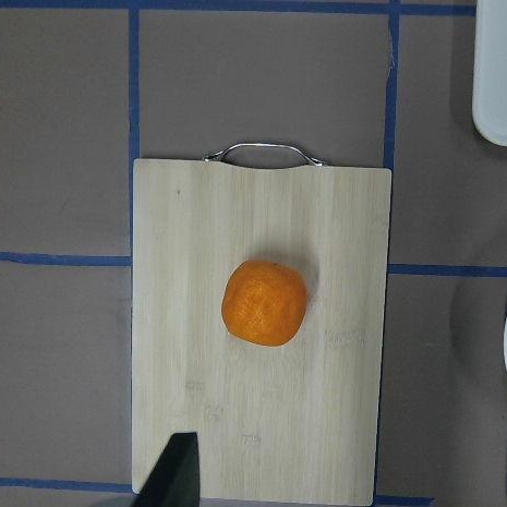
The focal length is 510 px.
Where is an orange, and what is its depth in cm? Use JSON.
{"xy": [265, 302], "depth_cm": 41.4}
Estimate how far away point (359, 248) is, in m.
0.477
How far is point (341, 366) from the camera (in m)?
0.490
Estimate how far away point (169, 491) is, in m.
0.118
